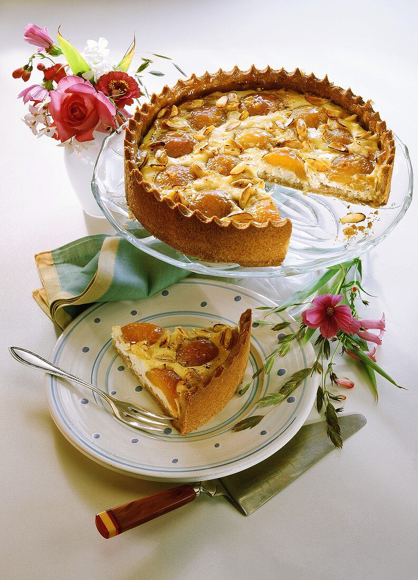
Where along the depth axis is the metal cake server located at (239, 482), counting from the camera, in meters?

0.845

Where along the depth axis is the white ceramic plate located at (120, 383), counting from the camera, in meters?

0.919

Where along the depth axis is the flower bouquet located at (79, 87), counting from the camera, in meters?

0.990

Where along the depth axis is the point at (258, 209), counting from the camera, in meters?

0.933

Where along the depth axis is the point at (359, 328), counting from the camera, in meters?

0.936

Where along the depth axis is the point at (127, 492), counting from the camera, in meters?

0.847

